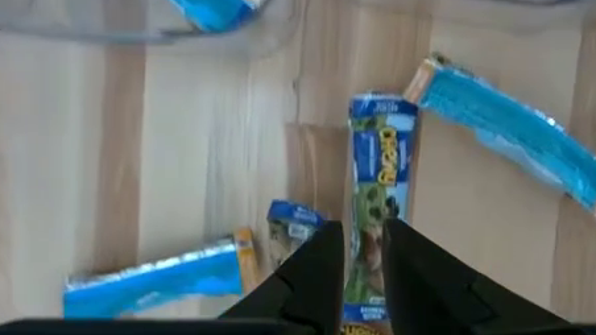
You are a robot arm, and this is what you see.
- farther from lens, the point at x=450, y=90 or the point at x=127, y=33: point at x=127, y=33
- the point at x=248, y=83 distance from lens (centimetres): 26.4
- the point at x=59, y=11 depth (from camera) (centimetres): 27.6
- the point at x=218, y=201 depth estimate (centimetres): 27.3
